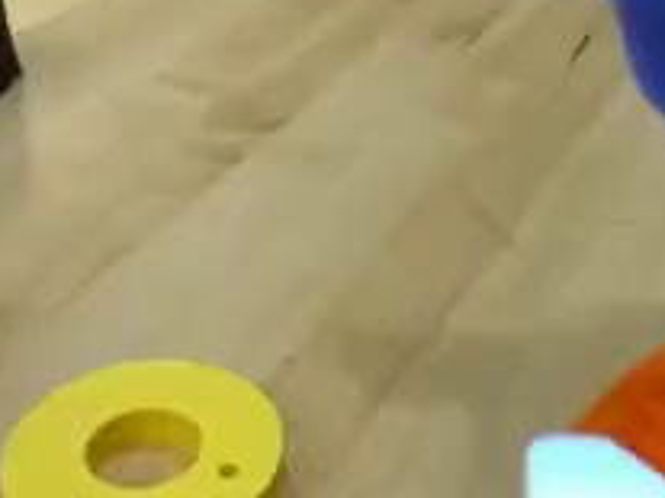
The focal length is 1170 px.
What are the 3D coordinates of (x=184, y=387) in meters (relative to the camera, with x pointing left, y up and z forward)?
(0.050, -0.048, 0.408)

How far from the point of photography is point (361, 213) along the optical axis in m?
0.53

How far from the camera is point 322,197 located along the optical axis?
0.54 m

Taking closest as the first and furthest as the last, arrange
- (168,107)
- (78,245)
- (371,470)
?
1. (371,470)
2. (78,245)
3. (168,107)

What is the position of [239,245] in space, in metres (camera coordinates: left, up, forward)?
(0.039, 0.001, 0.508)

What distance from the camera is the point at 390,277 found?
48.6cm

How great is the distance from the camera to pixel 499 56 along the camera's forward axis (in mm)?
665

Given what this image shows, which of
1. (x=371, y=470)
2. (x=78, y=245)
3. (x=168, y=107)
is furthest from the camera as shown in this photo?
(x=168, y=107)

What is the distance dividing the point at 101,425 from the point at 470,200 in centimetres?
21.5

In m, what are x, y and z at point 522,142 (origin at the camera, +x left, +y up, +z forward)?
(-0.096, 0.053, 0.583)

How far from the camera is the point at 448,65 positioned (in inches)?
25.70

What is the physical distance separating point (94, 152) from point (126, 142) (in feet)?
0.06

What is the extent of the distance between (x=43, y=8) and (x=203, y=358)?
348 mm

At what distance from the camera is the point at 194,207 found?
1.748ft

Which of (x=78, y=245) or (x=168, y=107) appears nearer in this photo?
(x=78, y=245)

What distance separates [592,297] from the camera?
47.4 centimetres

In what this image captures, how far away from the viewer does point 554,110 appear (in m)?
0.61

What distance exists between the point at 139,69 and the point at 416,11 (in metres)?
0.17

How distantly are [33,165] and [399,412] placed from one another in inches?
9.43

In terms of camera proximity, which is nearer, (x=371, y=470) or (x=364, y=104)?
(x=371, y=470)

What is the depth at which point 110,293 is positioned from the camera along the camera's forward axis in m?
0.48

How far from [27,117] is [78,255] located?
132 mm

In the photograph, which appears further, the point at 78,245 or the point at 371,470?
the point at 78,245
